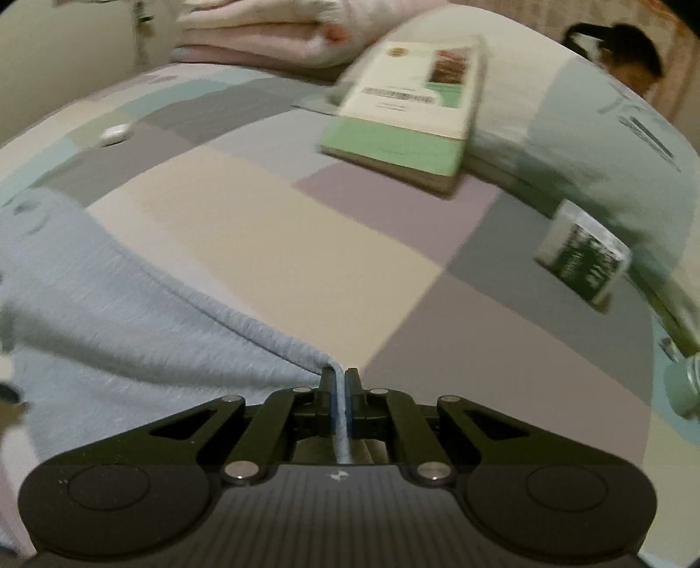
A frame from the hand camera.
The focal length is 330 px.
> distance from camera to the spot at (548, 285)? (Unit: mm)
around 254 mm
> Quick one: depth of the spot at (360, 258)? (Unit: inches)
around 10.1 in
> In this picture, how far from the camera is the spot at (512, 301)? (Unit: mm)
around 239 mm
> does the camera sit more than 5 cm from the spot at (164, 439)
yes
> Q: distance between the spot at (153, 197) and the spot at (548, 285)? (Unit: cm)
around 40.3 cm
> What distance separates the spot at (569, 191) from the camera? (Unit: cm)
around 28.5 cm
